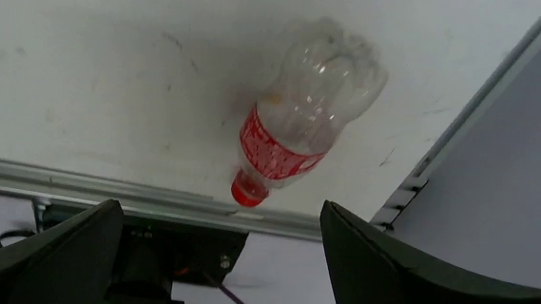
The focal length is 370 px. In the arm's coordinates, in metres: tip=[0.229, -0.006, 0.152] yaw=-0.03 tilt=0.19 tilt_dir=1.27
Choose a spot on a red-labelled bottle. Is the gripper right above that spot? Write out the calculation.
Red-labelled bottle: at (330, 79)
Going straight down, the gripper lands at: (218, 58)
Error right in the image ~ 0.065 m
Error up in the image ~ 0.009 m (measured parallel to the ground, though from here the point appears below the landing spot)
Image right, in the arm's axes = (cos(yaw), sin(yaw)) = (cos(-0.03), sin(-0.03)) = (1.000, -0.030)
Image up, in the arm's axes = (-sin(yaw), cos(yaw)) = (0.030, 1.000)
Move = error right * image right + error up * image up = 0.065 * (1.000, -0.030) + 0.009 * (0.030, 1.000) = (0.065, 0.007) m
New position = tip + move = (0.229, -0.006) + (0.065, 0.007) = (0.294, 0.001) m
Distance to move = sqrt(0.065**2 + 0.007**2) = 0.065 m
Lined up (within 0.02 m)? 0.065 >= 0.02, so no
